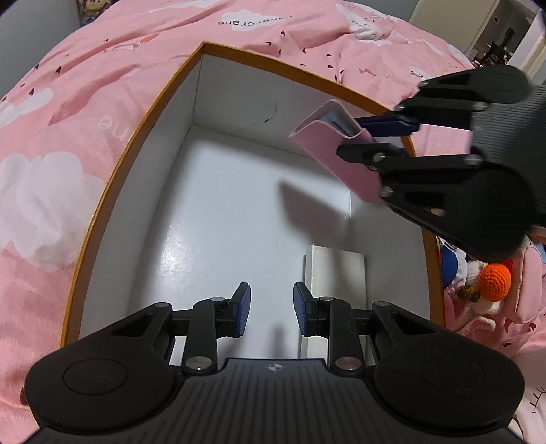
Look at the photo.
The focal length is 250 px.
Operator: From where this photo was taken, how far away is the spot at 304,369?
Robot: 0.060 metres.
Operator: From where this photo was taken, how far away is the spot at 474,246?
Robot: 0.084 metres.
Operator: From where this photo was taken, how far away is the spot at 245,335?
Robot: 0.207 metres.
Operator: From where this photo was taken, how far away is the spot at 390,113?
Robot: 0.155 metres.
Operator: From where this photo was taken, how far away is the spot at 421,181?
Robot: 0.121 metres.
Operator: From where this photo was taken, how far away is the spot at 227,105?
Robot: 0.251 metres.
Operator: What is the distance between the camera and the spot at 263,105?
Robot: 0.247 metres.
